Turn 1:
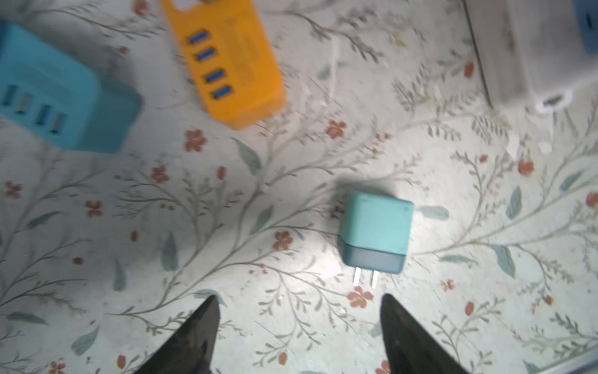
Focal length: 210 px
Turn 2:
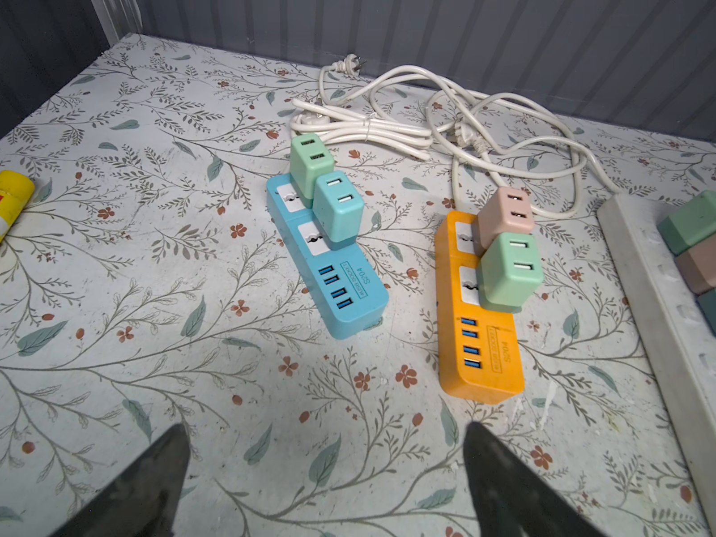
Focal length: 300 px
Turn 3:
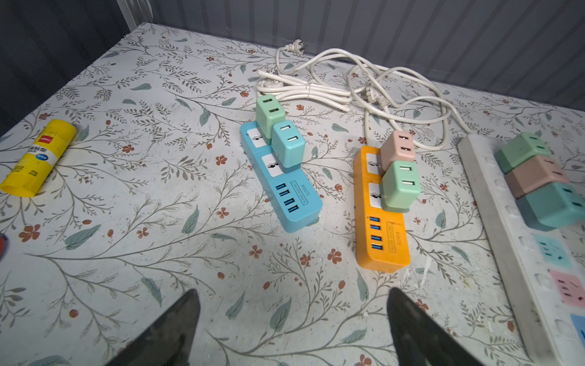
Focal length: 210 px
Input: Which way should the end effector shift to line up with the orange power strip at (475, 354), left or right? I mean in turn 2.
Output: right
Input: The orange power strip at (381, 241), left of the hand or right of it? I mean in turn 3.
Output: right
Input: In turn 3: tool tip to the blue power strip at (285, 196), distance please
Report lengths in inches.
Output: approximately 6.1 inches
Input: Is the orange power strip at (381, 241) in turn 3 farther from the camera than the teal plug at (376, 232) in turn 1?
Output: yes
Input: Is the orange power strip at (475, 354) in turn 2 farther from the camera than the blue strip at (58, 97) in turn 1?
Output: yes
